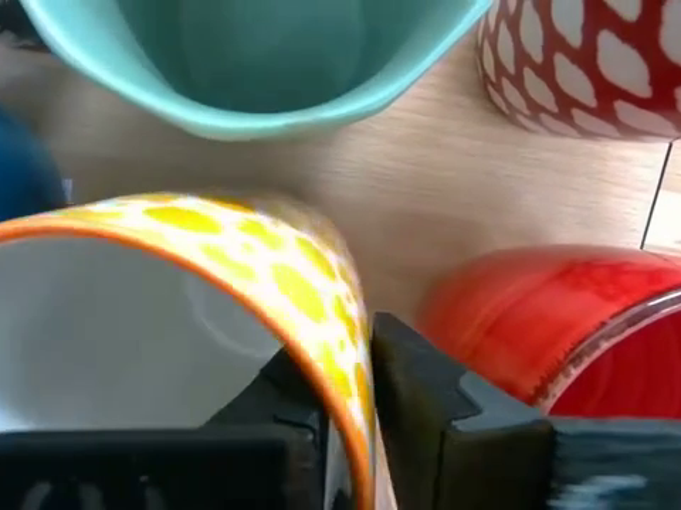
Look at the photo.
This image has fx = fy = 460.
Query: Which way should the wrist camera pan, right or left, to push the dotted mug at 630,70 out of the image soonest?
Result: left
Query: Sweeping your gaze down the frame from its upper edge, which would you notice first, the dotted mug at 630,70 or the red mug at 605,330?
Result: the dotted mug
